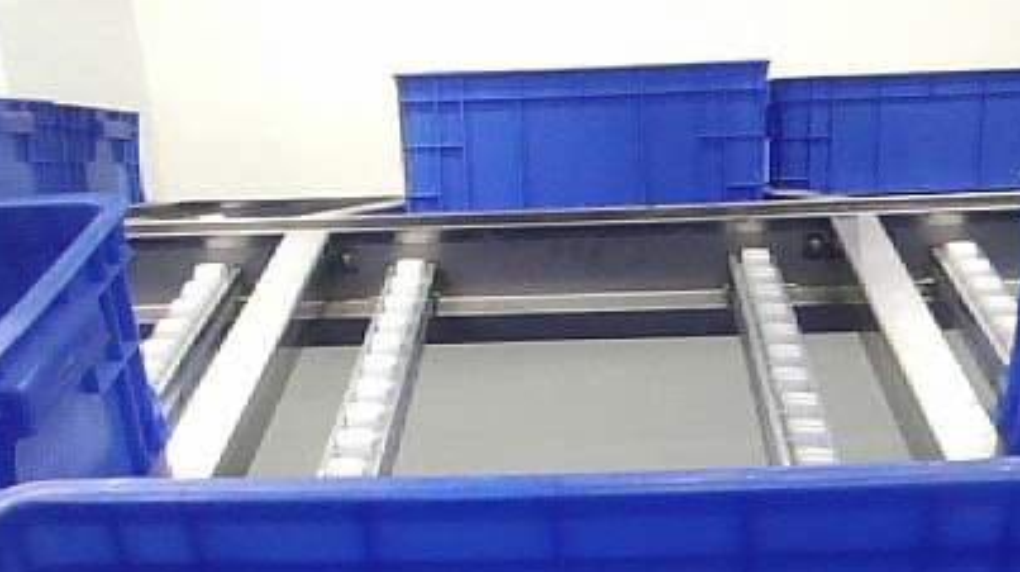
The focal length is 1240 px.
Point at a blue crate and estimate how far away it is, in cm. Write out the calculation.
Pixel: (641, 135)
Opposite edges: (403, 144), (762, 130)
Size in the image = √((762 - 403)² + (144 - 130)²) = 359 px
Actual size ≈ 42.2 cm
Distance from the camera = focal length · actual size / size in the image = 1240 · 42.2 / 359 = 145.8 cm
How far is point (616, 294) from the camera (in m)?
1.124
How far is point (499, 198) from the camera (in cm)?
148.3
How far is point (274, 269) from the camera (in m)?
1.045
